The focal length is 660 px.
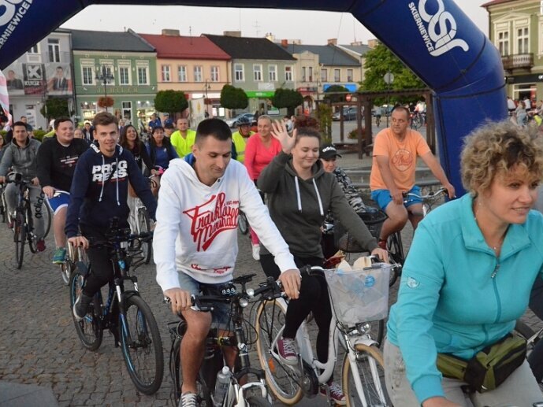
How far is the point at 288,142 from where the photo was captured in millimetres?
4323

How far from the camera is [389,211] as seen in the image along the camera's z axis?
693cm

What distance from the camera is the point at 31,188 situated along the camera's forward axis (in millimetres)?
9595

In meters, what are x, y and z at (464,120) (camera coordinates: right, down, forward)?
(2.22, -0.95, 7.49)

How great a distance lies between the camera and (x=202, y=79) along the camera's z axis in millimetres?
76384

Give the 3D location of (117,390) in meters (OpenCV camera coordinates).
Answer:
(-1.12, 1.37, 4.81)

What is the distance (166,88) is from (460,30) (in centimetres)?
6791

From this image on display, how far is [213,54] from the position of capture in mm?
76990

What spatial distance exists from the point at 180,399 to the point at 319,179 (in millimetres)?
1748

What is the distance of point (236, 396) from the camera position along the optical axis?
3324 mm

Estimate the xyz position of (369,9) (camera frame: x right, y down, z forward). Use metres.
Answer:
(1.05, -2.09, 7.02)

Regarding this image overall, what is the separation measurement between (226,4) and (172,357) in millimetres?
4465

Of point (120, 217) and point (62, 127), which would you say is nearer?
point (120, 217)

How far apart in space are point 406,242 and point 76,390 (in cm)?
587

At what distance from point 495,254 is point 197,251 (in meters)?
1.98

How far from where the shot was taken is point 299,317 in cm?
417

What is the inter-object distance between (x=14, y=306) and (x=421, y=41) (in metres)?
5.30

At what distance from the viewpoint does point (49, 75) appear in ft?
206

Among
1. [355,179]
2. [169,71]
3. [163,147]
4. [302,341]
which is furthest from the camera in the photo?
[169,71]

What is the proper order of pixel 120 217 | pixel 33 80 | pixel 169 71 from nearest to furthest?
pixel 120 217 → pixel 33 80 → pixel 169 71

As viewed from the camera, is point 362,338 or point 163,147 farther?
point 163,147

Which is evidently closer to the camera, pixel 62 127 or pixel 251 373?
pixel 251 373

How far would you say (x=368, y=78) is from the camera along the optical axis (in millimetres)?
59151
